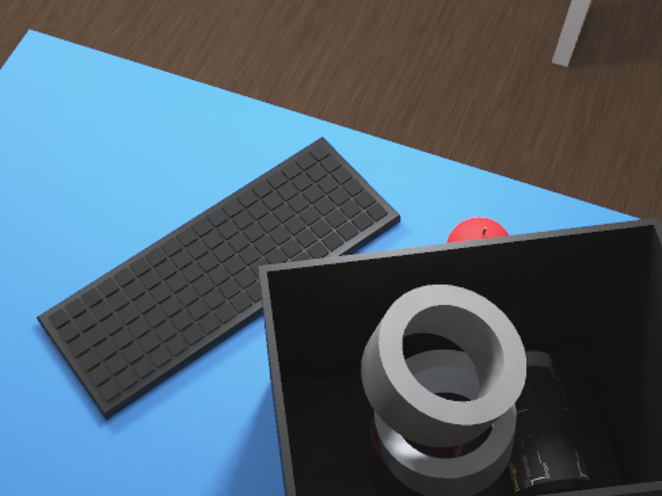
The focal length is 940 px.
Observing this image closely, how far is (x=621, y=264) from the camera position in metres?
0.77

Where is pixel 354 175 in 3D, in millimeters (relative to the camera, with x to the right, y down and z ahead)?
(24, -76, 996)

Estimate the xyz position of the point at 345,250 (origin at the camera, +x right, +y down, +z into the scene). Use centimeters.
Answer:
(1.4, 0.2, 94.9)

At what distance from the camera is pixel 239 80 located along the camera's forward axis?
222.4 cm

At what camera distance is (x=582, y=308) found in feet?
2.74

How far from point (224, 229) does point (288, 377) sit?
175 mm

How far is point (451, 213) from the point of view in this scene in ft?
3.25

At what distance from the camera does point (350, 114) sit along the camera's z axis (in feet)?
7.13

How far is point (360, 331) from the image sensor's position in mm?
811

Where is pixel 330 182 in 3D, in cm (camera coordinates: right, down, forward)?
(-0.1, -6.8, 98.7)

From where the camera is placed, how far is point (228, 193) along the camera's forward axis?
3.279 ft

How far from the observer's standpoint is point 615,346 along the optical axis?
0.82m

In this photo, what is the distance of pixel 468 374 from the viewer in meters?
0.75
